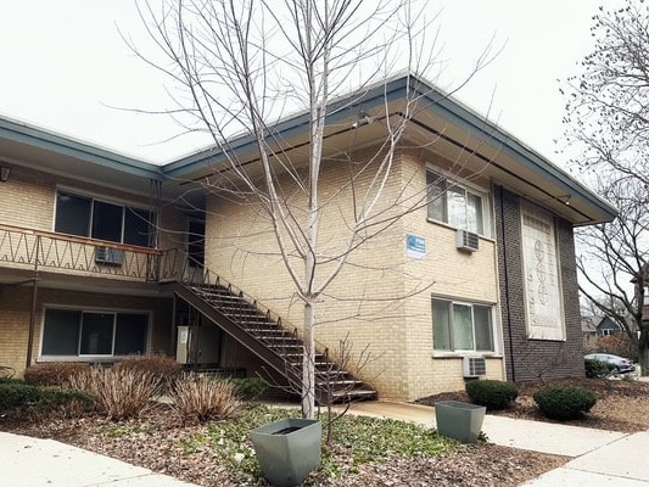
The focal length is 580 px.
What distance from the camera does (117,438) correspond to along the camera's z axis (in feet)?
23.6

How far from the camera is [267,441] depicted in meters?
5.11

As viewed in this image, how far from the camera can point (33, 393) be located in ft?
28.5

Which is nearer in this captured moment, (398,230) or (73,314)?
(398,230)

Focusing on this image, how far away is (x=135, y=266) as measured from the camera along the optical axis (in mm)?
15527

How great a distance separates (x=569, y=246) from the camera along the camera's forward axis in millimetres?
19976

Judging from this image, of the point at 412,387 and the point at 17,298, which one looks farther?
the point at 17,298

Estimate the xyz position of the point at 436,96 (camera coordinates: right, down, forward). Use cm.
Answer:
(198, -259, 1029)

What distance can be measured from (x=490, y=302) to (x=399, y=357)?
4228 millimetres

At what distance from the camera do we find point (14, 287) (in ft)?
44.6

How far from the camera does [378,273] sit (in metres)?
12.3

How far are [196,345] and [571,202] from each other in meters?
12.3

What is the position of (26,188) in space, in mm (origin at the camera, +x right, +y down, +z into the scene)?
(-7166, -1327, 14189)

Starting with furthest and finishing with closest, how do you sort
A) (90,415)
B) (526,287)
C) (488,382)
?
(526,287)
(488,382)
(90,415)

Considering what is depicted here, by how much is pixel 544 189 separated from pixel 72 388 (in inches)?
525

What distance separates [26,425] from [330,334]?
6.41 m

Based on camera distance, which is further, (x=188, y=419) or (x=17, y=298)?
(x=17, y=298)

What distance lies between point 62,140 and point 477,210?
402 inches

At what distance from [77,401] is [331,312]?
19.2 feet

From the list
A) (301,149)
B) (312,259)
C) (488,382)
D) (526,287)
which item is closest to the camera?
(312,259)

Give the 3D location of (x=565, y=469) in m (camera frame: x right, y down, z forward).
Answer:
(2.69, 2.52, 6.38)

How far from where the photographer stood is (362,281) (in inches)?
495

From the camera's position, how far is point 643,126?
392 inches
